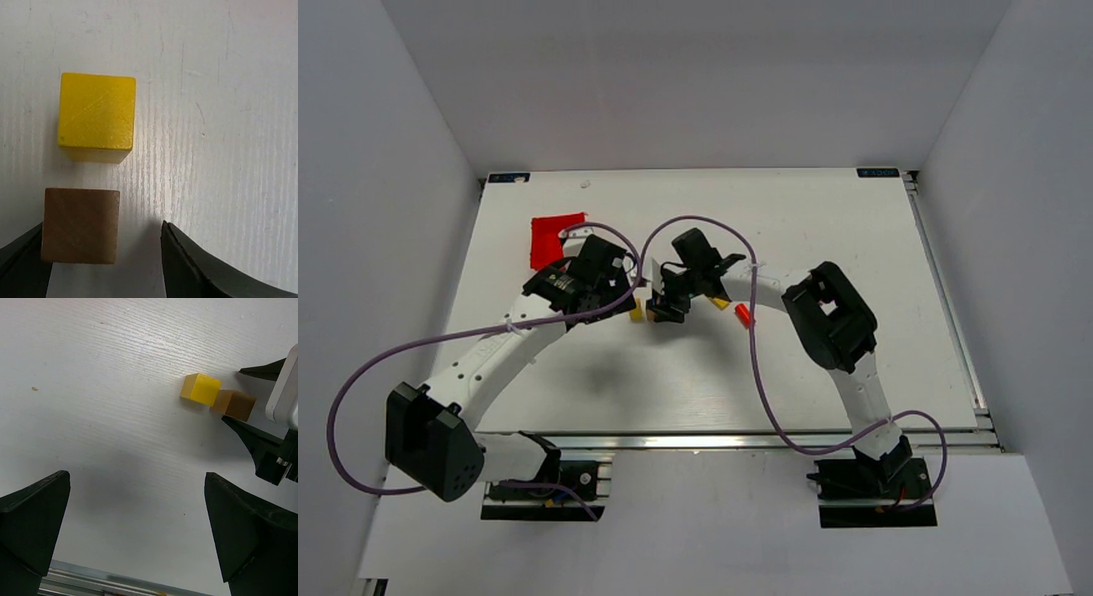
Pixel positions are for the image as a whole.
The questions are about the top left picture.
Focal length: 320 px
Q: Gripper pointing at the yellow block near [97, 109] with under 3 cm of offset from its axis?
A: no
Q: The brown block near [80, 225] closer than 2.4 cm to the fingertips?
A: no
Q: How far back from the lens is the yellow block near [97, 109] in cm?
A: 10.3 cm
